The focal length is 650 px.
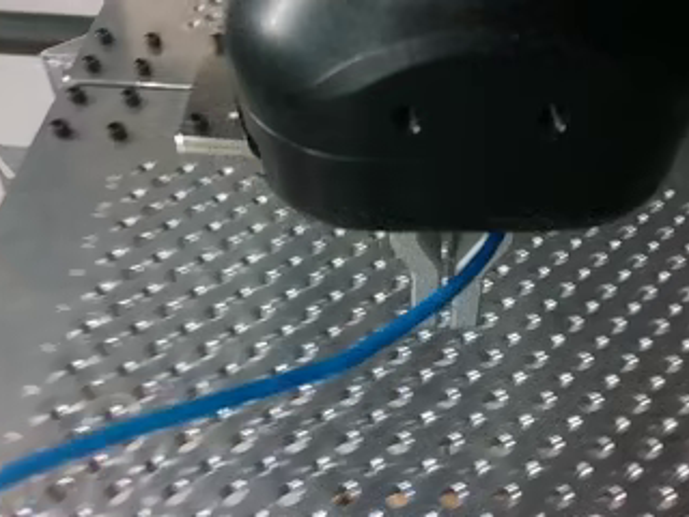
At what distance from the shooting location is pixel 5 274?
0.302 m

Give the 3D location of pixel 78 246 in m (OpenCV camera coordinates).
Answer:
(-0.122, -0.005, 0.313)

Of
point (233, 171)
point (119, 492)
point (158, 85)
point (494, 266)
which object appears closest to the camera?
point (119, 492)

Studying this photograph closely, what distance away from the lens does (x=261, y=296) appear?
0.296m

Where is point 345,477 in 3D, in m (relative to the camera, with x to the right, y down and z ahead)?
(0.000, 0.081, 0.242)

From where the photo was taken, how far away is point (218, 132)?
1.192 feet

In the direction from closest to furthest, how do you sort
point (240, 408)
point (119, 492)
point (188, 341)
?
point (119, 492), point (240, 408), point (188, 341)

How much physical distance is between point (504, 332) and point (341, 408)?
0.082 meters

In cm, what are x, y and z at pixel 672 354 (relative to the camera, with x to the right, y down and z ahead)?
(14.6, 4.3, 28.0)

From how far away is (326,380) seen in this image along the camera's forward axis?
267mm

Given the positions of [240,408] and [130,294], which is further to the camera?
[130,294]

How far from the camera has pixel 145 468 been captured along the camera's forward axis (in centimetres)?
24.2

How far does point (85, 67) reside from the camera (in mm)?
401

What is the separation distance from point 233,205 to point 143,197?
45mm

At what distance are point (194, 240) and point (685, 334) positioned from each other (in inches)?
9.16

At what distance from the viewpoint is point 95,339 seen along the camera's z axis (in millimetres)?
280

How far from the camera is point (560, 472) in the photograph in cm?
24.3

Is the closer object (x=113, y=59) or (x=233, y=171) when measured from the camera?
(x=233, y=171)

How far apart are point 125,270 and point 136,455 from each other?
0.092 metres

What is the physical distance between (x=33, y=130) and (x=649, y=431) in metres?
0.376

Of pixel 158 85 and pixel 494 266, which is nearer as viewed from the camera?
pixel 494 266

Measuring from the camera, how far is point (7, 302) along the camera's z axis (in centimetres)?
29.1

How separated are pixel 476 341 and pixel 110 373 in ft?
0.498
